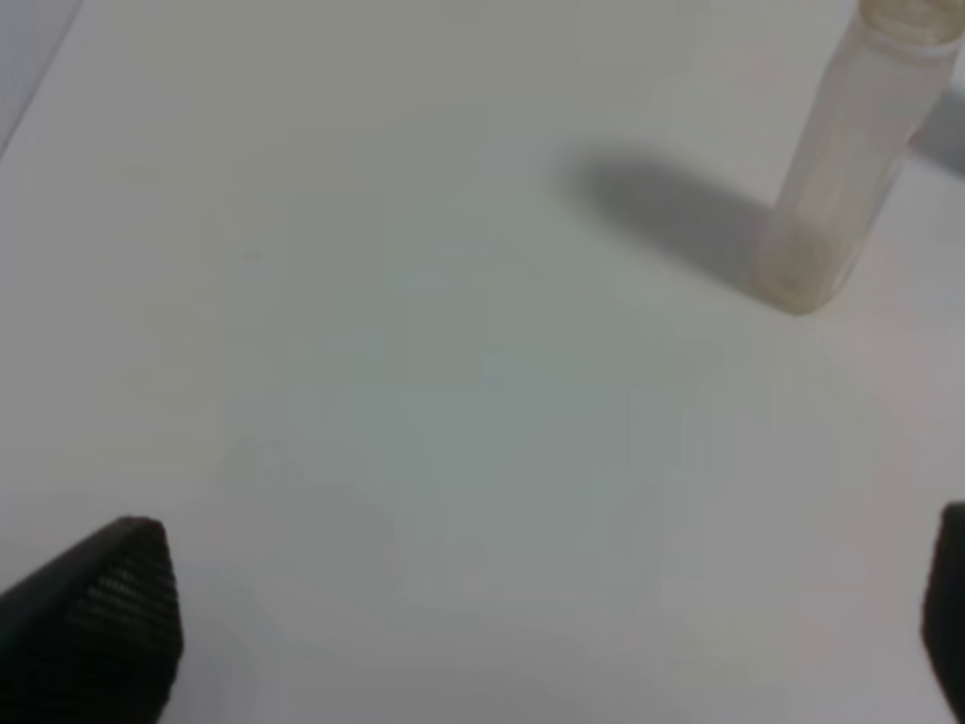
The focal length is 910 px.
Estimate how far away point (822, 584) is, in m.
0.316
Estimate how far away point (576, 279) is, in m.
0.409
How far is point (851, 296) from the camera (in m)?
0.406
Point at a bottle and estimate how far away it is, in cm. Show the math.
Location: (846, 166)
Endpoints: (806, 123), (899, 167)
Size in the image = √((899 - 806)² + (167 - 123)²) = 103 px
Physical size ≈ 3.8 cm
Distance from the camera = focal length · physical size / size in the image = 910 · 3.8 / 103 = 33.6 cm
